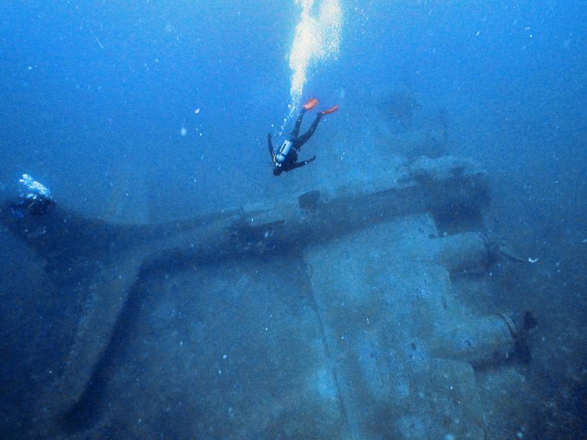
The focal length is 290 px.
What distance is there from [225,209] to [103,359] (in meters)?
3.42

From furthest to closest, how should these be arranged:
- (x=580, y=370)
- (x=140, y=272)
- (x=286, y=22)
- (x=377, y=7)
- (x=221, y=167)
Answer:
(x=377, y=7) > (x=286, y=22) > (x=221, y=167) > (x=140, y=272) > (x=580, y=370)

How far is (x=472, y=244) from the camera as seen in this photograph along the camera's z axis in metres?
5.41

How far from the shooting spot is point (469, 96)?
14.5 meters

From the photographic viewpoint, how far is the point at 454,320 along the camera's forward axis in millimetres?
4517

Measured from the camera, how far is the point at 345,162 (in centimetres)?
898

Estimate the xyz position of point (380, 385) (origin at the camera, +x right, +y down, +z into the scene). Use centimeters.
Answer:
(128, 240, 412)

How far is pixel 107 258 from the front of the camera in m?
6.59

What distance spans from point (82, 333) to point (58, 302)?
1.68 m

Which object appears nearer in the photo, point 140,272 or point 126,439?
point 126,439

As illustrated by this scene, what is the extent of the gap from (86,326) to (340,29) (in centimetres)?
2761

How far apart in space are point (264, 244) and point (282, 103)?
10.8m

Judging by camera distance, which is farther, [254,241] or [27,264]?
[27,264]

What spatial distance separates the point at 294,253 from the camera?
659cm

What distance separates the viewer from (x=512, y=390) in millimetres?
4254

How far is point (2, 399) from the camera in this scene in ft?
17.8

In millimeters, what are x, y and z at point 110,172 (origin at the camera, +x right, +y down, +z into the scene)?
(-7805, -2072, 13969)

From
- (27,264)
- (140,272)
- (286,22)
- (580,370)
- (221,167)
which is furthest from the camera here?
(286,22)

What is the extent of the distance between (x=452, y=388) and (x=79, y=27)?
46489mm

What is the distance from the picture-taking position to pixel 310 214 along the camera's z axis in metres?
6.01

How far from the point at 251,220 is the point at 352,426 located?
12.9 feet

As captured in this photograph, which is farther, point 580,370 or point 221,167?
point 221,167

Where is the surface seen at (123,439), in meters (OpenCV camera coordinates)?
(-2.58, 3.40, 4.93)
